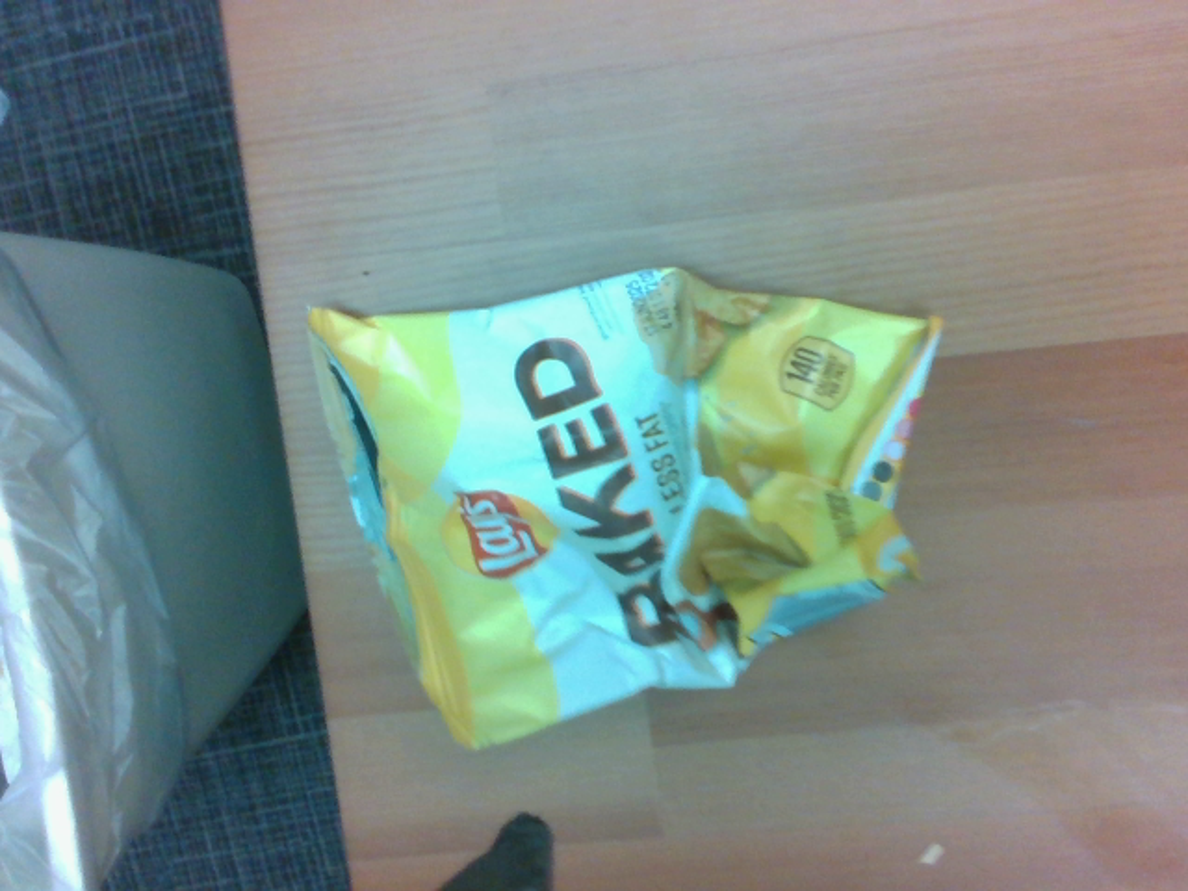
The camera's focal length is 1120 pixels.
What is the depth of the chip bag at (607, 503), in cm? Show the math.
Physical span ~ 14.1 cm
Edge pixels: (364, 532), (899, 469)
Span in the image = sqrt((899 - 364)**2 + (532 - 469)**2) = 539 px
Distance = focal length * physical span / span in the image = 1120 * 14.1 / 539 = 29.3 cm
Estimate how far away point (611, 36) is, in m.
0.297
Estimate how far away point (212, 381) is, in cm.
66.6
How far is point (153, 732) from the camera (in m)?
0.468
